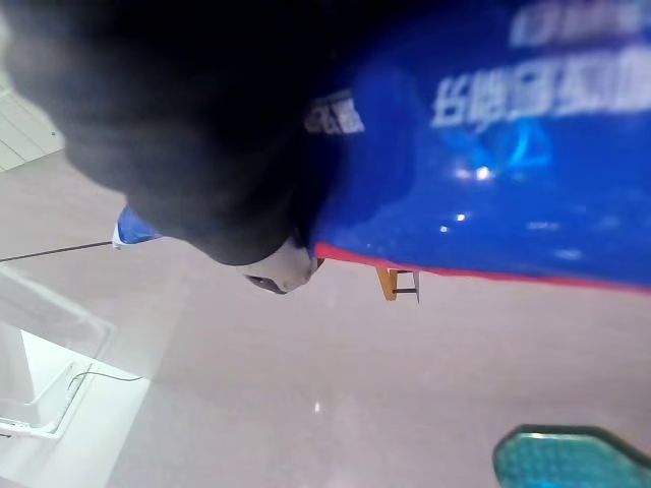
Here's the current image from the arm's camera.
In this image, the depth of the spot at pixel (388, 231) is roughly 8 cm.
The spot at pixel (279, 273) appears at a camera distance of 11 cm.
The distance from the spot at pixel (279, 273) to the spot at pixel (496, 271) is 6 cm.
The camera sees the spot at pixel (427, 178) at a depth of 6 cm.
Weighing the spot at pixel (154, 413) against the spot at pixel (496, 271) for camera distance, the nearer is the spot at pixel (496, 271).
The camera is separated from the spot at pixel (419, 245) by 7 cm.
